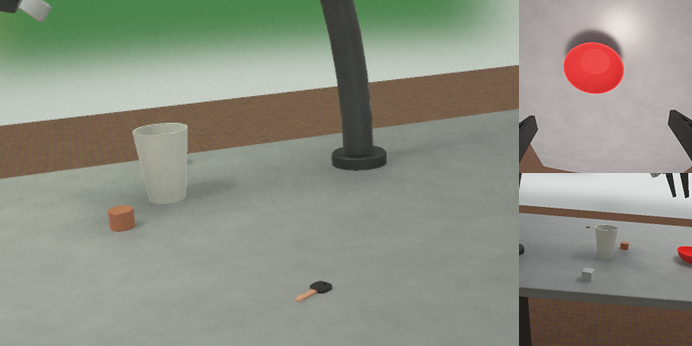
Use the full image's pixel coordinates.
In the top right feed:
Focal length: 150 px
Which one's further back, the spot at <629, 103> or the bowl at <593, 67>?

spot at <629, 103>

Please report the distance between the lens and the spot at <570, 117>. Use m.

0.448

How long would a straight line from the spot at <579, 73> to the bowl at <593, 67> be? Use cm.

3.2

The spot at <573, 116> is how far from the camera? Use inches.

17.6

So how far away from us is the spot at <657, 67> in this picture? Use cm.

32.4

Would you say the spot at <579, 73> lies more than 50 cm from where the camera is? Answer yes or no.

no

